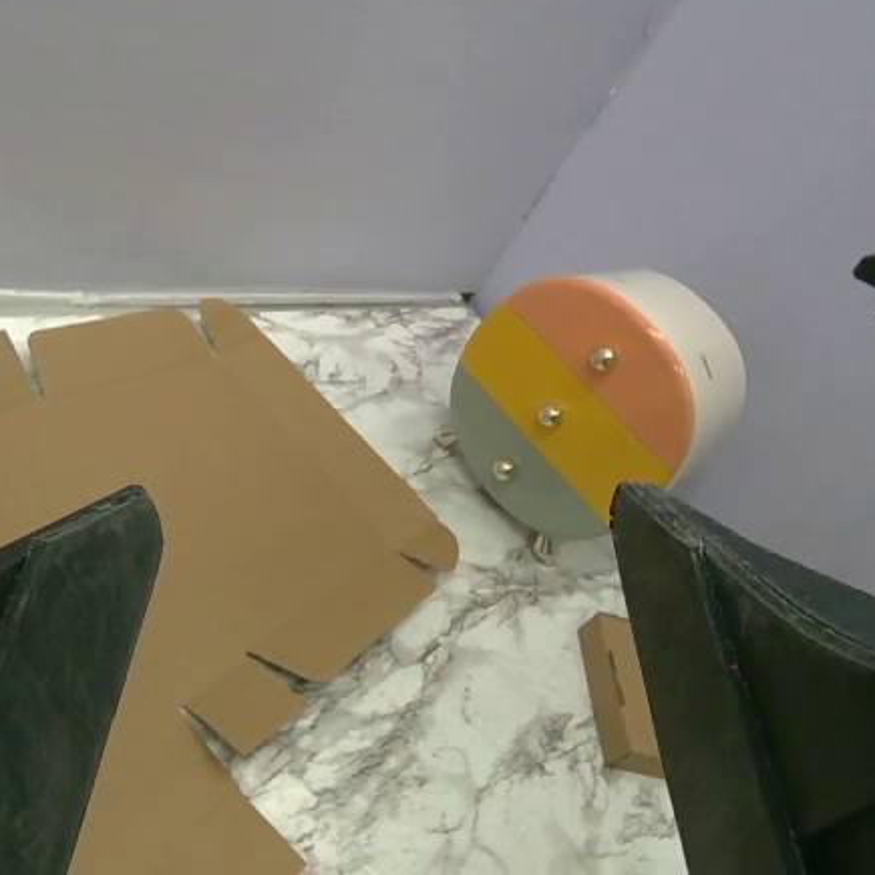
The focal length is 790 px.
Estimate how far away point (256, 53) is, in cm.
64.8
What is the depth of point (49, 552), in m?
0.106
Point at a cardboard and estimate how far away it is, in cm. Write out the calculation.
Pixel: (620, 698)
Edge pixels: (602, 613), (634, 771)
Apparent size = √((634 - 602)² + (771 - 613)²) = 161 px
Real size ≈ 13.5 cm
Distance from the camera = focal length × real size / apparent size = 790 × 13.5 / 161 = 66.2 cm
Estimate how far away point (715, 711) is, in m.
0.101
